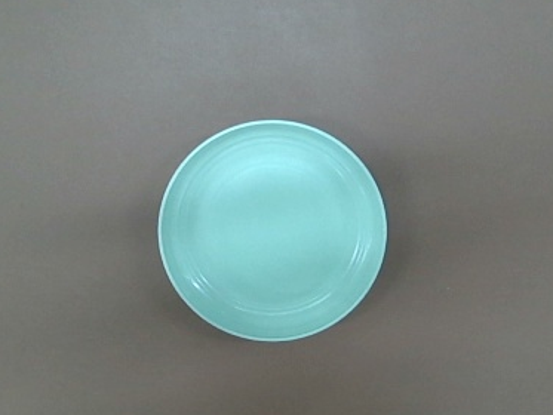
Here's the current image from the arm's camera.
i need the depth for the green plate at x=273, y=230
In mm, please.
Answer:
520 mm
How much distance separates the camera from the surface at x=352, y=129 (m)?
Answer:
0.508 m
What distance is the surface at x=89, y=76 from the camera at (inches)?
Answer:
19.5 in
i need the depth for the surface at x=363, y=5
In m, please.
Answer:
0.488 m
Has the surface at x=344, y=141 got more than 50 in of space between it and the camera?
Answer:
Nope
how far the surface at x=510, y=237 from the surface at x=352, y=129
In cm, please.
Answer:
18.0 cm
